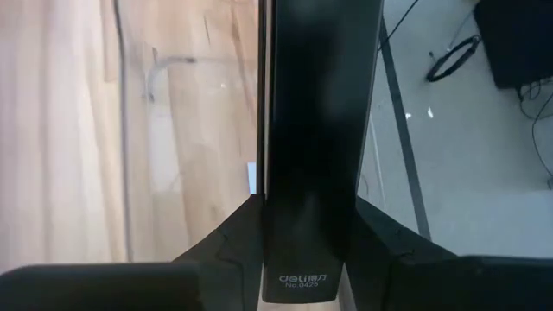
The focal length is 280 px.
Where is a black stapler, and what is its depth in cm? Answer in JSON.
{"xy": [315, 148], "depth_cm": 7.8}
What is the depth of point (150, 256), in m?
0.215
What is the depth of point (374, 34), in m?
0.070
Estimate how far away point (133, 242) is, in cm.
21.2
